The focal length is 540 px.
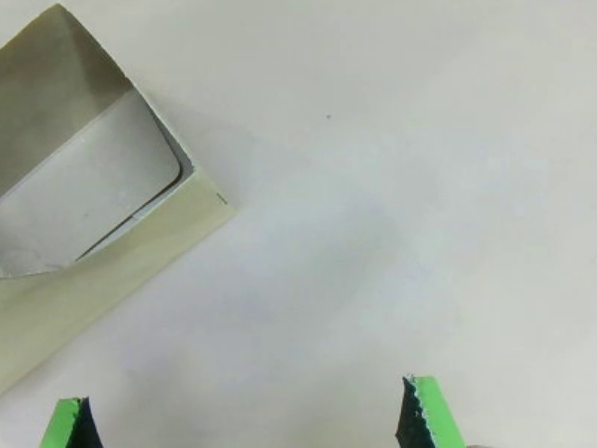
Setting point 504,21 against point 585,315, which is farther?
point 504,21

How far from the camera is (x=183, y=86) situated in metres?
0.251

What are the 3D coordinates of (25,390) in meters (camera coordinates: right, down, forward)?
(-0.133, 0.081, 0.232)

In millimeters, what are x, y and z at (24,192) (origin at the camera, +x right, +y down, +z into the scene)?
(-137, -18, 246)

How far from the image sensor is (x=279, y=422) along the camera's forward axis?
227 mm

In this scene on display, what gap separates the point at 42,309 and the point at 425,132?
0.592ft

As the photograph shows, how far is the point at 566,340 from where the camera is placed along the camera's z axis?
8.98 inches

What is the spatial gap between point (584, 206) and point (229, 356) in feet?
0.599

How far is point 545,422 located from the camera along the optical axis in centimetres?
22.3

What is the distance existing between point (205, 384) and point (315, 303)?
0.201 feet

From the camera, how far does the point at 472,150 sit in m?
0.242

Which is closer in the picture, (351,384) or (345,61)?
(351,384)

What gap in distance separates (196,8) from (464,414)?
23.4cm

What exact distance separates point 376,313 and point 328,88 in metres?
0.106

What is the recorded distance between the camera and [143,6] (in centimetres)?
25.9

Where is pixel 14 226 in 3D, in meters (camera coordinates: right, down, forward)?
(-0.142, 0.000, 0.244)

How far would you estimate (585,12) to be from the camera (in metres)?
0.252

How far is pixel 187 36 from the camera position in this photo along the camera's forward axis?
0.255 metres

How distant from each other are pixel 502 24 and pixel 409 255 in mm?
130

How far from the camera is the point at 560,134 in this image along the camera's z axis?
242mm
